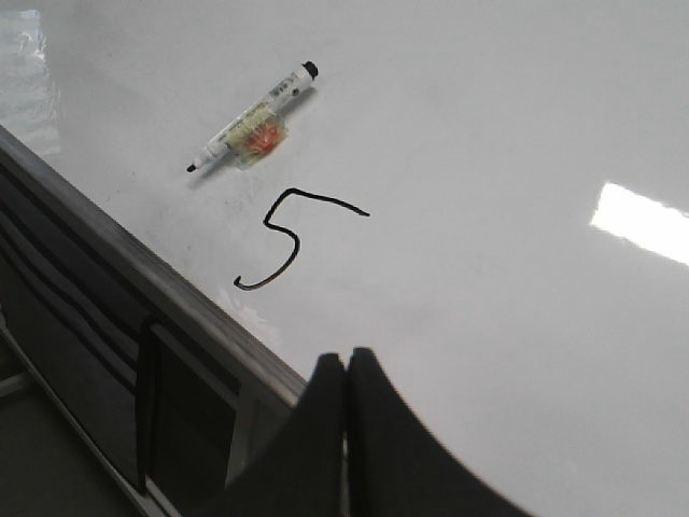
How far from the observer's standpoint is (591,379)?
0.954ft

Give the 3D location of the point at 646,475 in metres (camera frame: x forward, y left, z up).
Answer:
(0.268, -0.150, -0.115)

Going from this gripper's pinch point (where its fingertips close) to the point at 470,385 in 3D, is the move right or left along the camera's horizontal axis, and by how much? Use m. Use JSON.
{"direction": "right", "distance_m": 0.071}

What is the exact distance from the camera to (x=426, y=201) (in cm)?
36.2

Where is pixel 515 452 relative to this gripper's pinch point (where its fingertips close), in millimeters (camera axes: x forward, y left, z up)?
(175, -91, -81)

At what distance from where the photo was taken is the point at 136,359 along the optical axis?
569 mm

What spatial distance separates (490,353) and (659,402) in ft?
0.29

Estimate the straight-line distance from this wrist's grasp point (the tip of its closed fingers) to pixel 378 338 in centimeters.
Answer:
22.6

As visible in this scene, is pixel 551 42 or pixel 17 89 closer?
pixel 551 42

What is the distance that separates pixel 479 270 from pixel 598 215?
77mm

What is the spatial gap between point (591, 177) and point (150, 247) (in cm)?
33.4

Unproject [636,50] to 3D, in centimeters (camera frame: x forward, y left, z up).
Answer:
(34.9, -18.9, 12.9)

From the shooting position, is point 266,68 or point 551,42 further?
point 266,68

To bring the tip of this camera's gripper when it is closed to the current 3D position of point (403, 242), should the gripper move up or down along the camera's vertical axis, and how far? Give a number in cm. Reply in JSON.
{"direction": "up", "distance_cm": 3.5}

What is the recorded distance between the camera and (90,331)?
62.2 centimetres

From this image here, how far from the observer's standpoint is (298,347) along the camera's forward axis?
0.36m

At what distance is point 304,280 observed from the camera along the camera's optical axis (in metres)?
0.38

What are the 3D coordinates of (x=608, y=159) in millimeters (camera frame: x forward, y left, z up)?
(330, -161, 54)

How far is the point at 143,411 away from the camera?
61.3 centimetres

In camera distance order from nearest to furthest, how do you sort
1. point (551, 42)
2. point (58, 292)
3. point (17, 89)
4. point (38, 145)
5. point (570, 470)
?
point (570, 470)
point (551, 42)
point (38, 145)
point (17, 89)
point (58, 292)

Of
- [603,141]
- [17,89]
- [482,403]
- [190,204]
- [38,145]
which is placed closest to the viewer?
[482,403]

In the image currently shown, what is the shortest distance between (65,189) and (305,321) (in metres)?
0.29

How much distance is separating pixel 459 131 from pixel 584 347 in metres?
0.17

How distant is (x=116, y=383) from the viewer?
0.62 meters

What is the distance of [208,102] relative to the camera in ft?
1.57

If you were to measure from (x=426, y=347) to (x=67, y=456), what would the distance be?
112.6 centimetres

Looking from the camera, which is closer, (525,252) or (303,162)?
(525,252)
